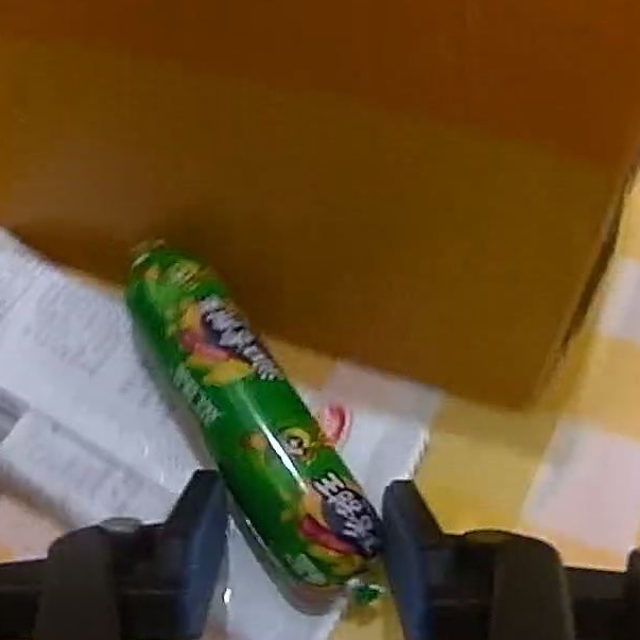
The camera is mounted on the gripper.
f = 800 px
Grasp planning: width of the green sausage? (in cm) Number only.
1.9
